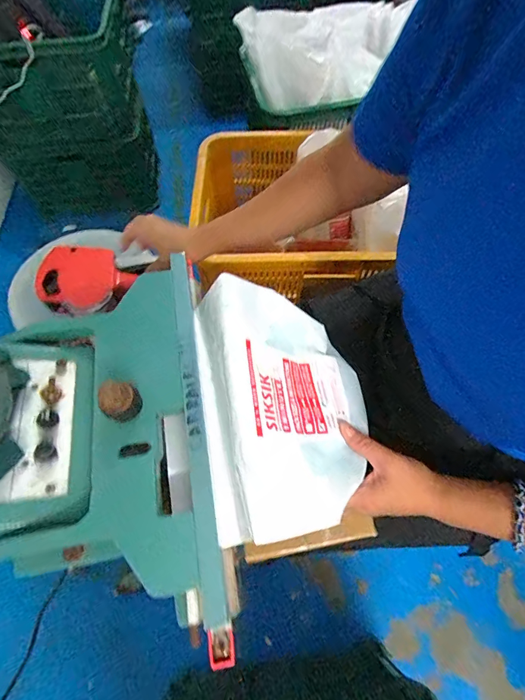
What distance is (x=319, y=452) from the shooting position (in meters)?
0.356

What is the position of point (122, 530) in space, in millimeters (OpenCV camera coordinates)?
(-113, 145, 293)

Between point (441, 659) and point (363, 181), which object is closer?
point (363, 181)

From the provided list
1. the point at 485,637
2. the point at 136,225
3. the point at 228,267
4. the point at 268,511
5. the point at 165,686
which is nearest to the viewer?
the point at 268,511

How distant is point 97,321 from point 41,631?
71.9 cm

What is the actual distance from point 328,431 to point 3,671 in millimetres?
805

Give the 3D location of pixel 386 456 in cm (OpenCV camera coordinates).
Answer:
(12.3, 10.7, 36.3)

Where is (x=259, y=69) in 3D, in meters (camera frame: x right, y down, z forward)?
(-0.007, -0.639, 0.829)

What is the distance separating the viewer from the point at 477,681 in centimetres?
79.3

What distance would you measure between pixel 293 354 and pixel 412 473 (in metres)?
0.169

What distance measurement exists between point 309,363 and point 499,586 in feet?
2.989

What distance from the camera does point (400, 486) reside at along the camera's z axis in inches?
14.12

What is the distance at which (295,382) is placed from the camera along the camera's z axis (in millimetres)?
383

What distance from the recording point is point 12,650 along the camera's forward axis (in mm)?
690

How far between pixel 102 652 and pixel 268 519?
0.754 metres

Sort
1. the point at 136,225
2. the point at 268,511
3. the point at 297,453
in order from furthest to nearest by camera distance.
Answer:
1. the point at 136,225
2. the point at 297,453
3. the point at 268,511

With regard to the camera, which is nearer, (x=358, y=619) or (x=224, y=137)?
(x=224, y=137)

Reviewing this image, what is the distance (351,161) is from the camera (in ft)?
1.370

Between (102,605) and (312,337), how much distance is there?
0.784 metres

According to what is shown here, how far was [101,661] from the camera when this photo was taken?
0.744 metres

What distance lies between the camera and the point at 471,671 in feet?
2.632

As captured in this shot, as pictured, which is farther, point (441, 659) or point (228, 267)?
point (441, 659)

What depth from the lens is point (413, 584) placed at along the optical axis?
2.951 feet
